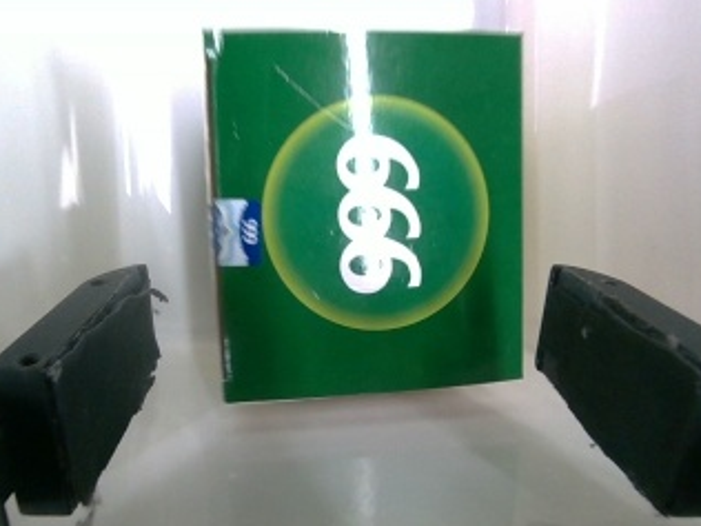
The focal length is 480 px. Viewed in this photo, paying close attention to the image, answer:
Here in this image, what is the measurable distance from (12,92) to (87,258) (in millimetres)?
65

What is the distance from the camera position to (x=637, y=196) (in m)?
0.215

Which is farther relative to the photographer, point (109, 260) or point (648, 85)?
point (648, 85)

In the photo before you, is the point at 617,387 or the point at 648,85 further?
the point at 648,85

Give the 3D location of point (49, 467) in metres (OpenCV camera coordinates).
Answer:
(-0.041, 0.028, 0.063)

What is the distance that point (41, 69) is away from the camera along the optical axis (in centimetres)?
16.3

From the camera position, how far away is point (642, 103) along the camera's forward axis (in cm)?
21.1

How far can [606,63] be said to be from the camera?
20.6cm

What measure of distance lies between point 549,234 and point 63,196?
19.3 cm

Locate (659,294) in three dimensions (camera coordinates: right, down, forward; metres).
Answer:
(0.134, 0.014, 0.222)

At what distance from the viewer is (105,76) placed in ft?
0.550

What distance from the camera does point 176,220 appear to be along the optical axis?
0.583 feet

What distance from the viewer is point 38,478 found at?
0.063 metres

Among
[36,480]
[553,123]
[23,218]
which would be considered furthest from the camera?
[553,123]

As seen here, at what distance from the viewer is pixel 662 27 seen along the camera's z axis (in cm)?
20.9

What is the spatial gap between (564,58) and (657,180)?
0.217ft

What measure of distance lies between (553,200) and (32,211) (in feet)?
0.672

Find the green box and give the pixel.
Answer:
[360,207]
